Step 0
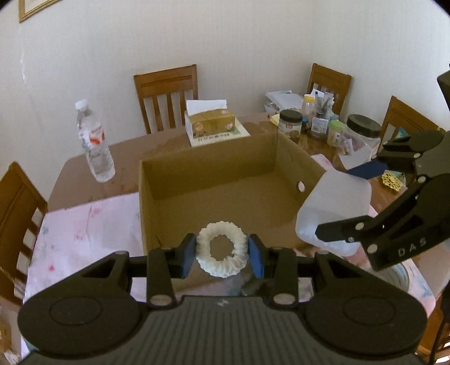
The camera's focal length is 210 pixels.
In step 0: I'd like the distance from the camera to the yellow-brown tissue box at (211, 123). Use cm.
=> 57.3
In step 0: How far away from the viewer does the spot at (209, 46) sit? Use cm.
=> 108.1
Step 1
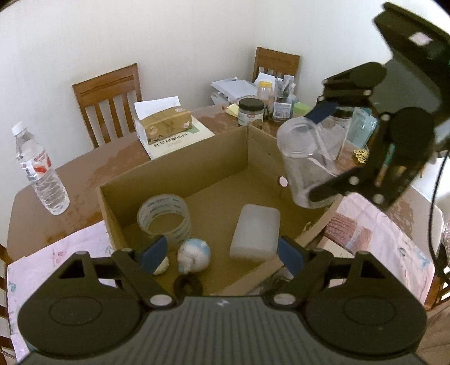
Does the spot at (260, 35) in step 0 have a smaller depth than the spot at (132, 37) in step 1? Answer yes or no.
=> No
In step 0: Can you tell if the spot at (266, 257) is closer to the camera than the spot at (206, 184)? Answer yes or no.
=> Yes
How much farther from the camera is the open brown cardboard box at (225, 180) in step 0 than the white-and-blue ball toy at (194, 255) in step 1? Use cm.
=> 19.1
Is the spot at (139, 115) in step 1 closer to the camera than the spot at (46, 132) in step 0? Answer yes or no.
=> Yes
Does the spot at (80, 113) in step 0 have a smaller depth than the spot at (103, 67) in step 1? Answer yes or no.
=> Yes
